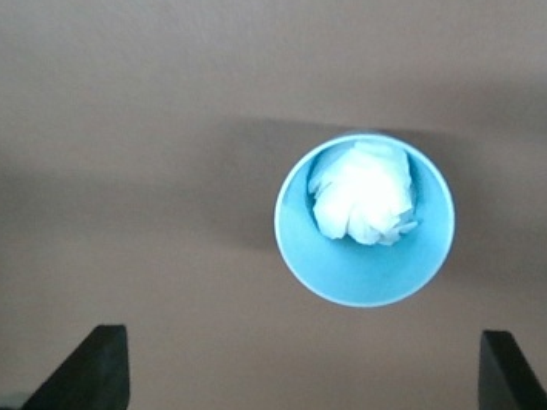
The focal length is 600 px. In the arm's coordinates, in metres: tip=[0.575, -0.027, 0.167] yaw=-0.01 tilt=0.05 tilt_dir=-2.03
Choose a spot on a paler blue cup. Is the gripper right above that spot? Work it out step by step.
Paler blue cup: pixel (353, 275)
Spot straight below the gripper: (327, 222)
Offset right in the picture: about 0.012 m
Offset up in the picture: about -0.022 m
Picture right, in the arm's axes = (cos(yaw), sin(yaw)) = (cos(-0.01), sin(-0.01)) = (1.000, -0.010)
Picture up, in the arm's axes = (-sin(yaw), cos(yaw)) = (0.010, 1.000)
Move = offset right * picture right + offset up * picture up = 0.012 * (1.000, -0.010) + (-0.022) * (0.010, 1.000) = (0.012, -0.022) m
Goal = tip + move = (0.575, -0.027) + (0.012, -0.022) = (0.587, -0.049) m
Length of the move = sqrt(0.012^2 + (-0.022)^2) = 0.025 m
Lined up (within 0.02 m)? 0.025 >= 0.02, so no
